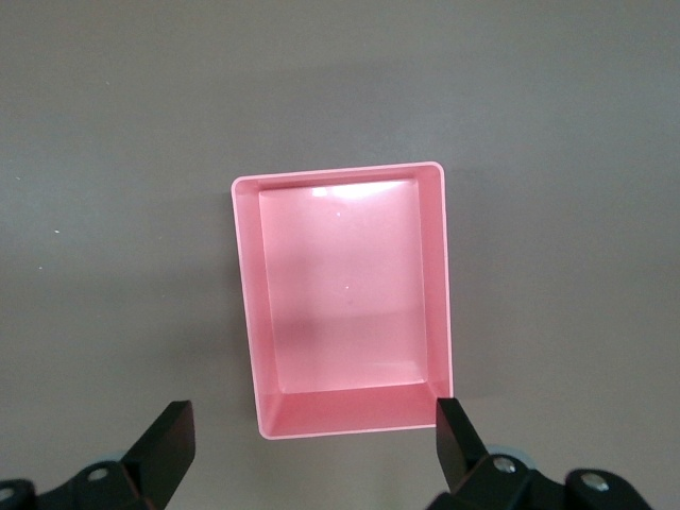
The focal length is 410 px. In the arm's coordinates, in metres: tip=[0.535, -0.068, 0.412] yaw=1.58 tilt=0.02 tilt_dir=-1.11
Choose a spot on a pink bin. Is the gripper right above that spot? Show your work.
Pink bin: pixel (343, 259)
Where the gripper would land: (337, 262)
Offset right in the picture: about 0.009 m
Offset up in the picture: about 0.004 m
Picture right, in the arm's axes = (cos(yaw), sin(yaw)) = (cos(1.58), sin(1.58)) = (-0.009, 1.000)
Picture up, in the arm's axes = (-sin(yaw), cos(yaw)) = (-1.000, -0.009)
Move = offset right * picture right + offset up * picture up = 0.009 * (-0.009, 1.000) + 0.004 * (-1.000, -0.009) = (-0.004, 0.009) m
Target = tip + move = (0.535, -0.068) + (-0.004, 0.009) = (0.531, -0.059) m
Distance to move = sqrt((-0.004)^2 + 0.009^2) = 0.010 m
Lined up (within 0.02 m)? 0.010 < 0.02, so yes
